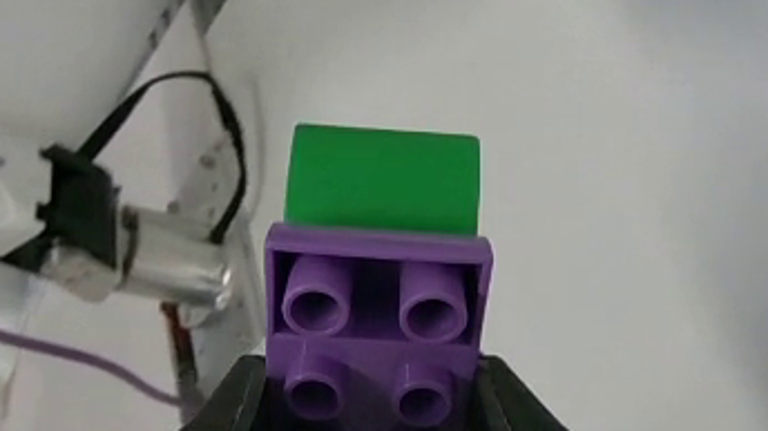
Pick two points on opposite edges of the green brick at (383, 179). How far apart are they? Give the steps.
Physical size ≈ 3.0 cm
Edge pixels: (290, 173), (479, 186)
Apparent size = √((479 - 290)² + (186 - 173)²) = 189 px
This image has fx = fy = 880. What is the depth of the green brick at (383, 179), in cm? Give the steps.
Distance = focal length × physical size / apparent size = 880 × 3.0 / 189 = 14.0 cm
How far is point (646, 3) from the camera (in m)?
0.414
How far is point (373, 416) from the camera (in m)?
0.135
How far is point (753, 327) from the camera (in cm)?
34.0
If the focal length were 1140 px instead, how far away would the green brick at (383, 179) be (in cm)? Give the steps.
Distance = focal length × physical size / apparent size = 1140 × 3.0 / 189 = 18.1 cm
